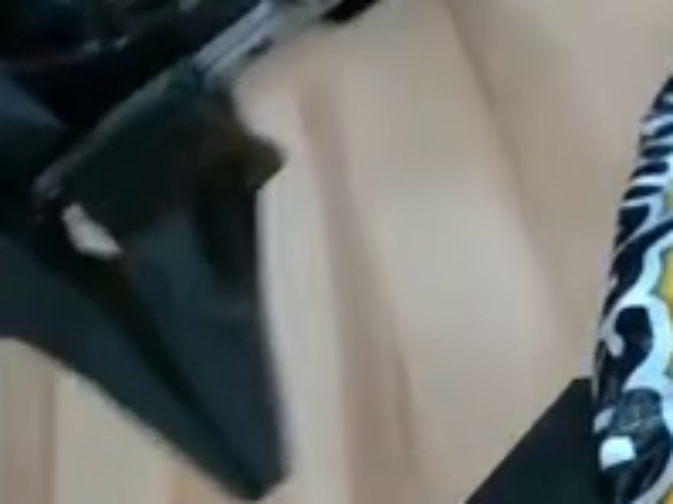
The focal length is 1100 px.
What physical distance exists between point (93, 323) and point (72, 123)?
0.128 ft

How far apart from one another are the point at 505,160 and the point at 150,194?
173mm

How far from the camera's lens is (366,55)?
17.81 inches

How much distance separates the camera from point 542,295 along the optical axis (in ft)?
1.080

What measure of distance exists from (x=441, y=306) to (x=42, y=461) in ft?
0.497

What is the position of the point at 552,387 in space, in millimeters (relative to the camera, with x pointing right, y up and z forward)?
(61, -38, 307)

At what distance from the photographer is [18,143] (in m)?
0.227

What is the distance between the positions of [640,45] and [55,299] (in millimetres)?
227

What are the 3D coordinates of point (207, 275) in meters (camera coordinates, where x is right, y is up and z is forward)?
(-0.024, -0.005, 0.232)

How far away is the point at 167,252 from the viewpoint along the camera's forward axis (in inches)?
9.09

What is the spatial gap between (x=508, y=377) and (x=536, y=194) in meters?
0.069

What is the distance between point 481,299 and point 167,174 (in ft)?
0.457

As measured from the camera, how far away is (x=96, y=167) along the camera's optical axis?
22.4 centimetres

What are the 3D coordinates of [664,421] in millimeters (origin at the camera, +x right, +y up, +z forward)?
(26, -13, 84)

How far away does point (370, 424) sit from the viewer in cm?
33.7

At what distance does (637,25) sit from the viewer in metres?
0.379

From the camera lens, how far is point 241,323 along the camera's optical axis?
235 mm

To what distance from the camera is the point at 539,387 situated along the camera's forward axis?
310 mm
